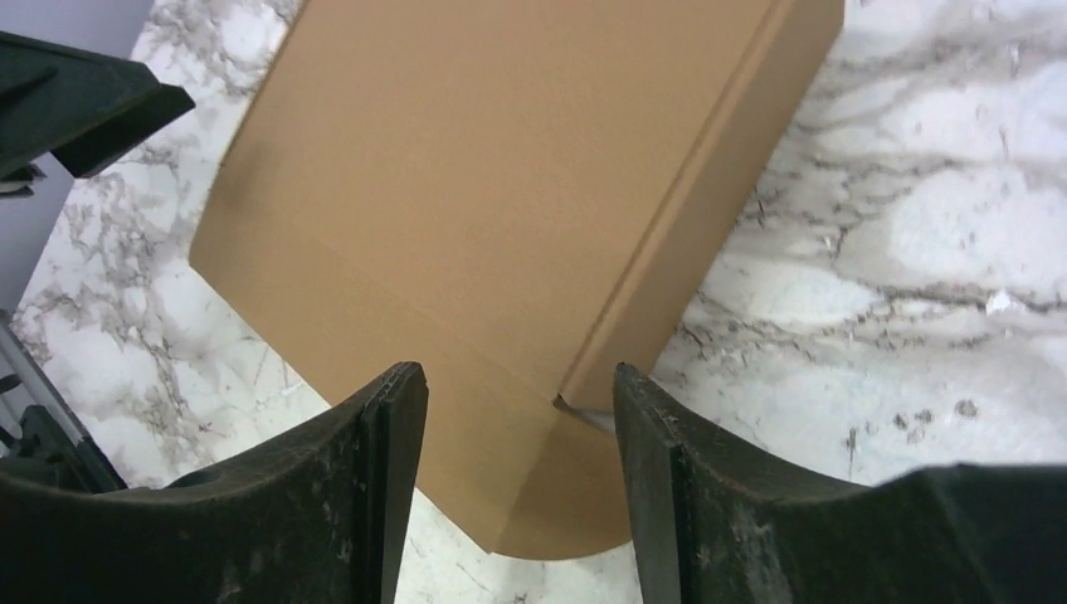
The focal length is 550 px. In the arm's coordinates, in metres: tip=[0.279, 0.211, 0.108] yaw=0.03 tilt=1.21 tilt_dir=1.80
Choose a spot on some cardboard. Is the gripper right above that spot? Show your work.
Cardboard: pixel (498, 154)
Spot straight below the gripper: (569, 388)
Error right in the image ~ -0.025 m
Error up in the image ~ 0.092 m
Image right, in the arm's axes = (cos(yaw), sin(yaw)) = (cos(0.03), sin(0.03)) = (1.000, 0.030)
Image up, in the arm's axes = (-sin(yaw), cos(yaw)) = (-0.030, 1.000)
Move = error right * image right + error up * image up = -0.025 * (1.000, 0.030) + 0.092 * (-0.030, 1.000) = (-0.028, 0.091) m
Goal = tip + move = (0.279, 0.211) + (-0.028, 0.091) = (0.251, 0.302) m
Length of the move = sqrt((-0.028)**2 + 0.091**2) = 0.095 m
Lined up (within 0.02 m)? 0.095 >= 0.02, so no
